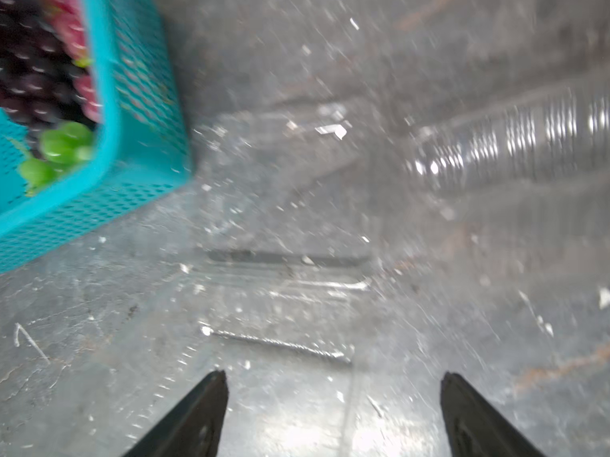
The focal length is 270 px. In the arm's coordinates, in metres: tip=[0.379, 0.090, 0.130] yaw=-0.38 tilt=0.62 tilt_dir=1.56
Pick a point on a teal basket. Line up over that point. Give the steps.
Teal basket: at (140, 165)
Where the gripper would land: (377, 318)
Error right in the image ≈ -0.154 m
Error up in the image ≈ 0.101 m
Image right, in the arm's axes = (cos(yaw), sin(yaw)) = (cos(-0.38), sin(-0.38)) = (0.929, -0.371)
Image up, in the arm's axes = (-sin(yaw), cos(yaw)) = (0.371, 0.929)
Move = error right × image right + error up × image up = -0.154 × (0.929, -0.371) + 0.101 × (0.371, 0.929) = (-0.106, 0.151) m
New position = tip + move = (0.379, 0.090) + (-0.106, 0.151) = (0.273, 0.241) m
Distance to move = √((-0.106)² + 0.151²) = 0.184 m
Lined up already (within 0.02 m)? 0.184 ≥ 0.02, so no
